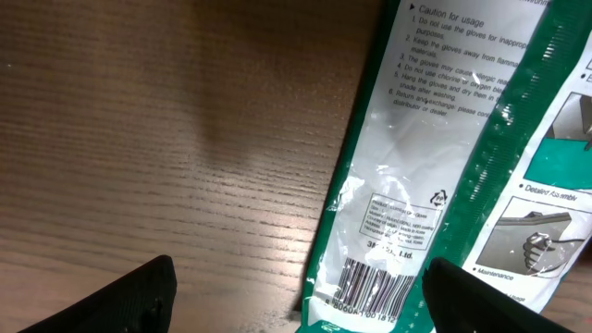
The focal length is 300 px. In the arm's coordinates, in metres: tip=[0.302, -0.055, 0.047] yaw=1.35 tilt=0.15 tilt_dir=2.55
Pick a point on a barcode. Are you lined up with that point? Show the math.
Barcode: at (373, 290)
Where the gripper would land: (290, 201)
Gap right in the picture ≈ 0.043 m
Gap up in the picture ≈ -0.045 m
Picture right, in the arm's axes = (cos(yaw), sin(yaw)) = (cos(1.35), sin(1.35)) = (0.219, 0.976)
Picture up, in the arm's axes = (-sin(yaw), cos(yaw)) = (-0.976, 0.219)
Move = gap right · picture right + gap up · picture up = 0.043 · (0.219, 0.976) + (-0.045) · (-0.976, 0.219) = (0.053, 0.032) m
Target = tip + move = (0.302, -0.055) + (0.053, 0.032) = (0.355, -0.023) m
Distance to move = √(0.053² + 0.032²) = 0.062 m
Lined up (within 0.02 m)? 0.062 ≥ 0.02, so no
